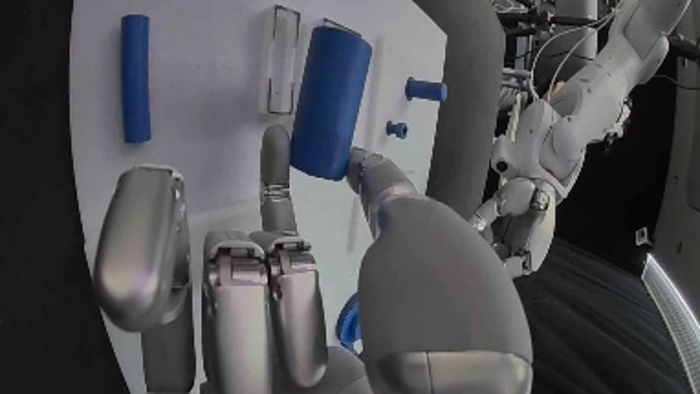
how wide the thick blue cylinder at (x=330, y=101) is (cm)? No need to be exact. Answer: I'd estimate 3 cm.
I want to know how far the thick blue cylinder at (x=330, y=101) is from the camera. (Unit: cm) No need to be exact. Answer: About 11 cm.
